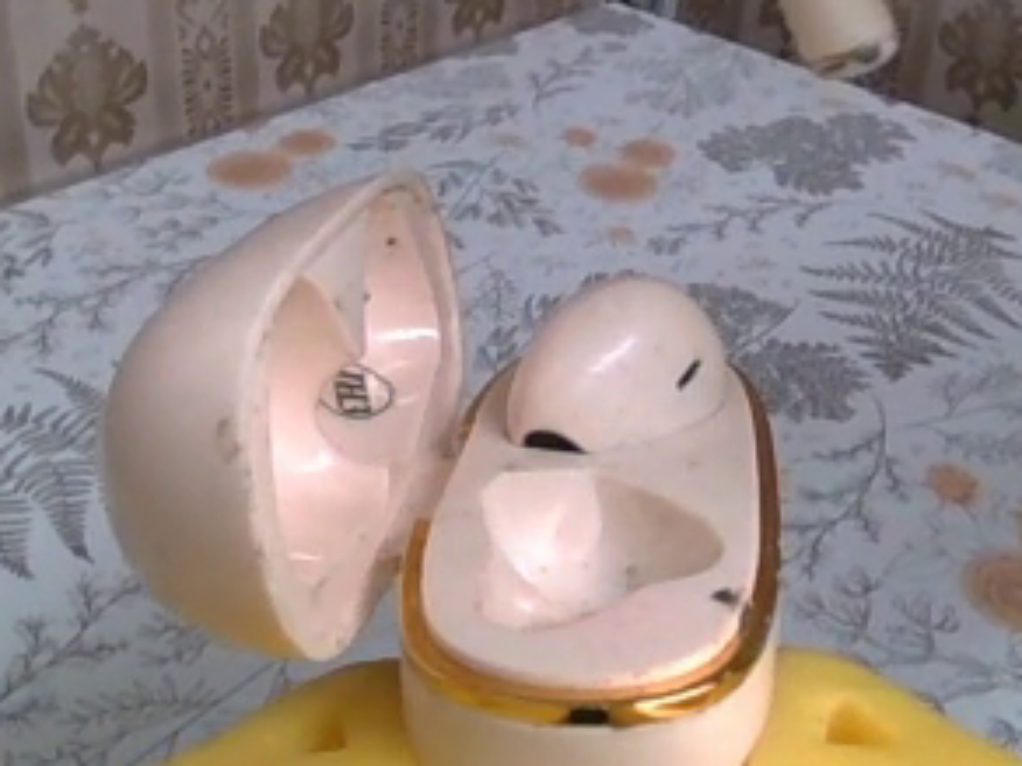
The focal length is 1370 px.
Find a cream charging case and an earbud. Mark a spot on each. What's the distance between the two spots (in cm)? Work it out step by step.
Cream charging case: at (561, 750), depth ≈ 6.8 cm
Earbud: at (624, 365), depth ≈ 9.4 cm
Gap in the image plane ≈ 1.8 cm
Depth gap = 9.4 - 6.8 = 2.6 cm
Straight-line distance = sqrt(gap in the image plane^2 + depth gap^2) = sqrt(1.8^2 + 2.6^2) = 3.2 cm
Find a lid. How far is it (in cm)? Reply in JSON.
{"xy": [250, 519], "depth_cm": 6.8}
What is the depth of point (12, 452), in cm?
47.0
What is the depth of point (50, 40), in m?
0.652
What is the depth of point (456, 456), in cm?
9.2
